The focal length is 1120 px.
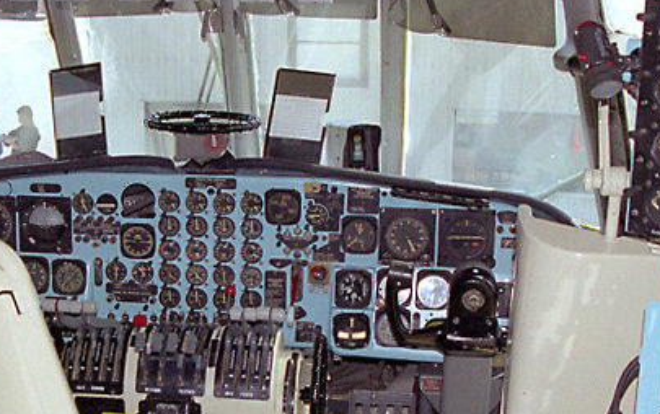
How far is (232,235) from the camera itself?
16.6 ft

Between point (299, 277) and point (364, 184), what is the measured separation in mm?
518

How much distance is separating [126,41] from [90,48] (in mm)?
204

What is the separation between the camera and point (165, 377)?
437cm

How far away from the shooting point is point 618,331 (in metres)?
2.78

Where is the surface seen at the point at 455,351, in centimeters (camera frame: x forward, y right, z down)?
(467, 52, 60)

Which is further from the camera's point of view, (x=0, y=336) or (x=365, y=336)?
(x=365, y=336)

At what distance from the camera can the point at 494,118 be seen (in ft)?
24.8

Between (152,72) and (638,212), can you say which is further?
(152,72)

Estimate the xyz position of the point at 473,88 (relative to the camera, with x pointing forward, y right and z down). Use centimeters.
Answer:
(742, 93, -77)

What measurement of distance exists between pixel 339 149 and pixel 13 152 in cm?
178

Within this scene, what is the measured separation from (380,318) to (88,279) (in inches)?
53.6

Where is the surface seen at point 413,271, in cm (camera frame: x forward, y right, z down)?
(506, 37, 29)

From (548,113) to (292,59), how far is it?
1940 mm

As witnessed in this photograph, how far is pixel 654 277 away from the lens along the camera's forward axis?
271 centimetres

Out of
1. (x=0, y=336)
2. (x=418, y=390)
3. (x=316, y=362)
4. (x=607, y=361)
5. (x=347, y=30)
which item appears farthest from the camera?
(x=347, y=30)

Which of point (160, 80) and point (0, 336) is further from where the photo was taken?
point (160, 80)

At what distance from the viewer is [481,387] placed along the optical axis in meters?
4.79

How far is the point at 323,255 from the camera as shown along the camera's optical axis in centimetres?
508

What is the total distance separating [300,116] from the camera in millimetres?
5118

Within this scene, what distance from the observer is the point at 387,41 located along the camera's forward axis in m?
5.97

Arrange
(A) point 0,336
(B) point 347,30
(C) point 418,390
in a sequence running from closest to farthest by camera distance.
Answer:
1. (A) point 0,336
2. (C) point 418,390
3. (B) point 347,30

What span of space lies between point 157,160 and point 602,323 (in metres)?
2.65
